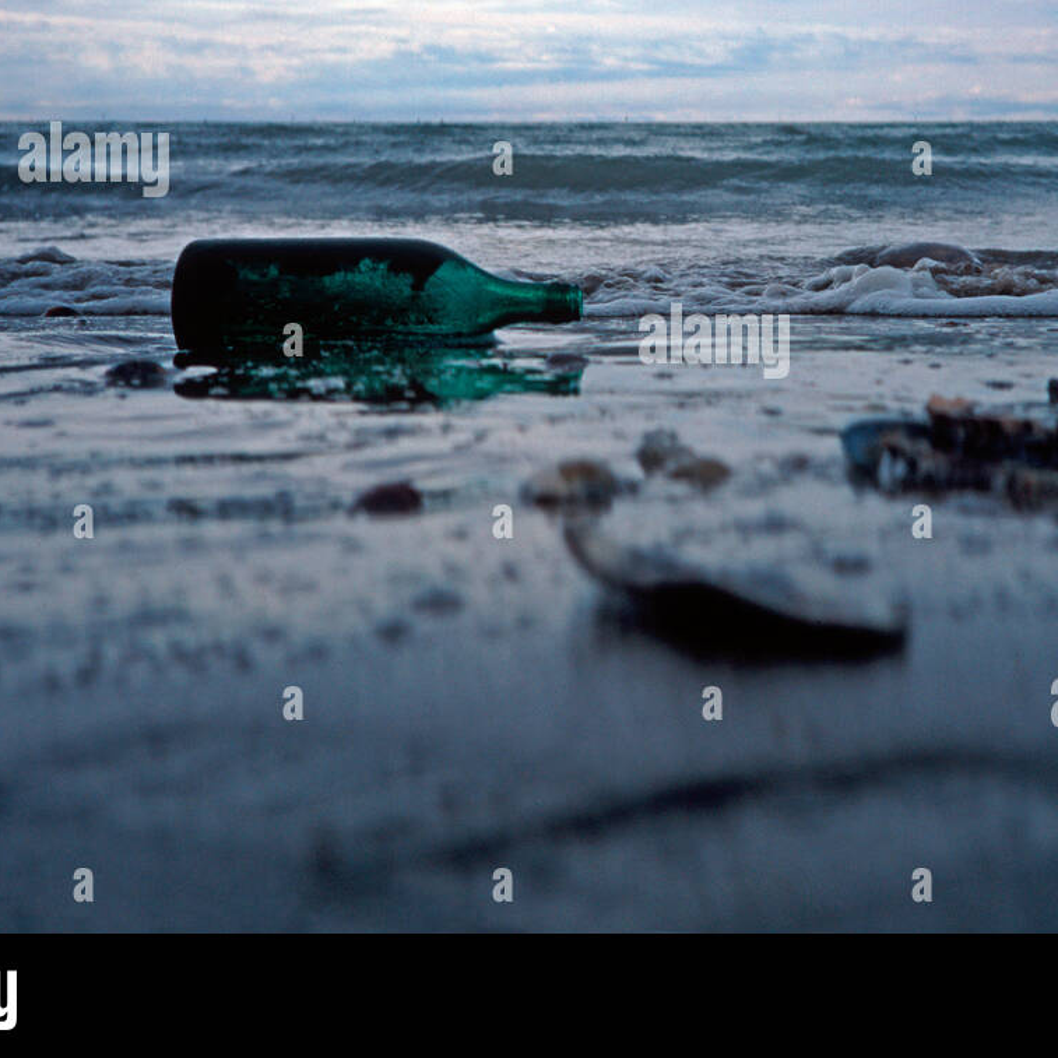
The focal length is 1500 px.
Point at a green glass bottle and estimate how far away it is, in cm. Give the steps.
Position in the image: (345, 294)
Edges: (171, 290), (579, 298)
Size in pixels = sqrt((579 - 171)^2 + (298 - 290)^2) = 408 px
Actual size ≈ 29.5 cm
Distance from the camera = focal length * actual size / size in pixels = 1500 * 29.5 / 408 = 108.5 cm
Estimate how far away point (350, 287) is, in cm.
108.1
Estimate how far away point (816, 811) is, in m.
0.486
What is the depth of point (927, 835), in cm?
48.0
